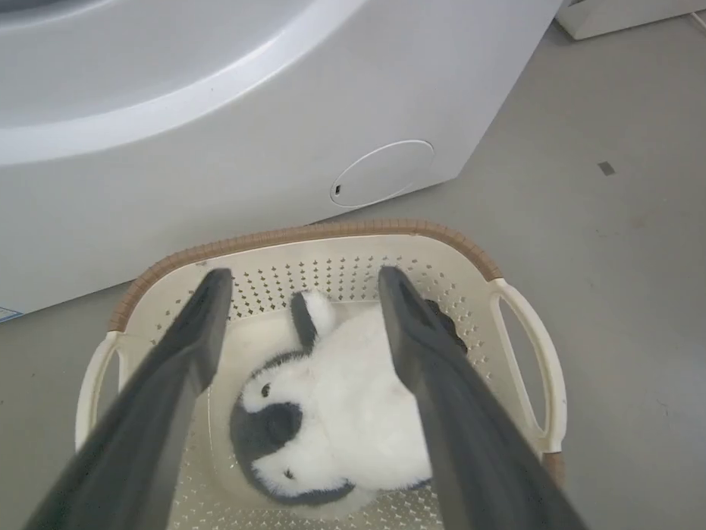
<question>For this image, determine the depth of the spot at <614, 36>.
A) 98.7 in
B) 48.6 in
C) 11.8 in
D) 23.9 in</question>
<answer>D) 23.9 in</answer>
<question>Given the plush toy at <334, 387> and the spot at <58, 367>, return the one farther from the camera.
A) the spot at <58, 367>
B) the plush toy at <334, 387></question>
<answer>A) the spot at <58, 367></answer>
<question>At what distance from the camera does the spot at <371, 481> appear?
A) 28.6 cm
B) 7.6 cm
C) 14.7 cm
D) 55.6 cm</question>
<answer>A) 28.6 cm</answer>
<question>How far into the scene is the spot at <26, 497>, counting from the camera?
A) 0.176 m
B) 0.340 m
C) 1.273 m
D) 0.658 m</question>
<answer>B) 0.340 m</answer>
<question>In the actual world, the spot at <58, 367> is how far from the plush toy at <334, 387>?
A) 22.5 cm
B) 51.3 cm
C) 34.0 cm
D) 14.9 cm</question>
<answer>C) 34.0 cm</answer>
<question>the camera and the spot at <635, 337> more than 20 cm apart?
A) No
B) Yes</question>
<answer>B) Yes</answer>
